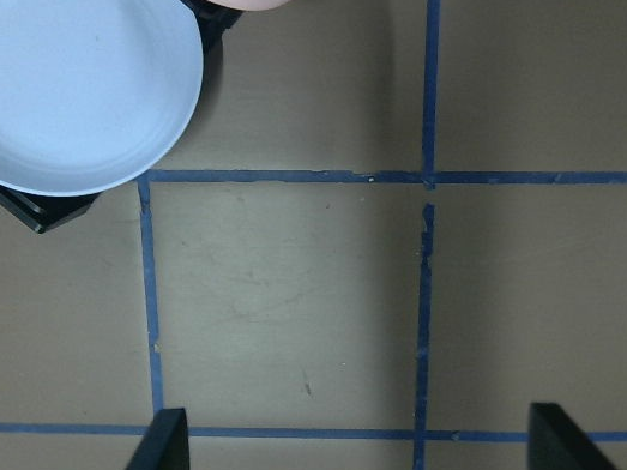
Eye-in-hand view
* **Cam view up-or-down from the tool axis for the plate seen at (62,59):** Up.
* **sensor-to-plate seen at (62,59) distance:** 16.8 inches.
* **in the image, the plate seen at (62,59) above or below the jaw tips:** Above.
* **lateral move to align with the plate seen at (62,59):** 8.0 inches to the left.
